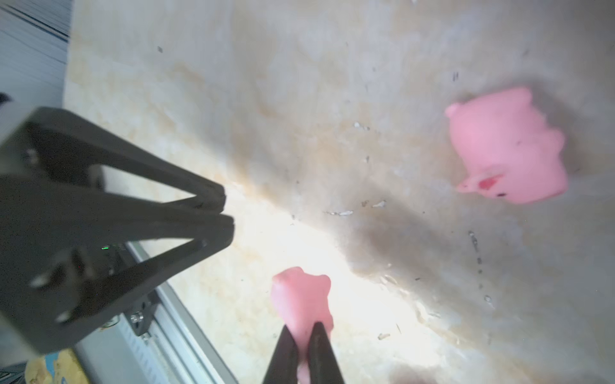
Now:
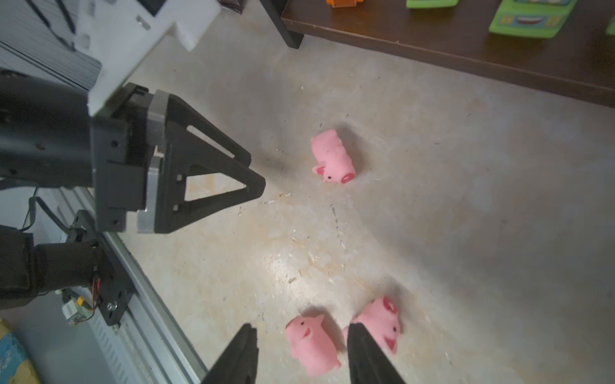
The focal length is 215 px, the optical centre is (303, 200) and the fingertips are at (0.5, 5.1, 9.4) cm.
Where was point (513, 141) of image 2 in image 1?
out of view
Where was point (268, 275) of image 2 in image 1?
[343, 322]
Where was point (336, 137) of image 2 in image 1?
[531, 108]
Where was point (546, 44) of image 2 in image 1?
out of view
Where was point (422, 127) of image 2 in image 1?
out of view
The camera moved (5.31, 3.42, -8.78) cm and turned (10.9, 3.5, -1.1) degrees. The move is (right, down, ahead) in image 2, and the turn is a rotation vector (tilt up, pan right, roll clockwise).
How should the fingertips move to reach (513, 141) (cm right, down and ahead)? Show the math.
Same point in image 1: out of view, so can't triangulate
Depth by eye ≈ 14.7 cm
Right of the camera ≈ 14.4 cm
Down from the camera ≈ -3.8 cm
From the fingertips = (right, down, depth) - fingertips = (14.4, -3.8, 14.7) - (0.5, 5.1, 9.4) = (13.9, -8.9, 5.3) cm
Between the fingers? no
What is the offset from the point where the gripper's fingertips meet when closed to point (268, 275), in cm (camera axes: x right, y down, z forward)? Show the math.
Same point in image 1: (343, 322)
Lens distortion: small
Corrected for the turn = (343, 322) rotated by (-10.9, -3.5, 1.1) degrees = (331, 383)
Shift in y = 383 - 275 = 108 px
Pixels from centre = 383 - 200 = 183 px
Depth = (focal length × move down - pixels from centre × move ahead) / shift = (215 × 3.42 - 183 × (-8.78)) / 108 = (735.3 - (-1606.74)) / 108 = 2342.04 / 108 = 21.7 cm
Right of the camera ≈ -3.5 cm
Down from the camera ≈ 7.0 cm
From the fingertips = (right, down, depth) - fingertips = (-3.5, 7.0, 21.7) - (0.5, 5.1, 9.4) = (-4.0, 1.9, 12.3) cm
Between the fingers? no
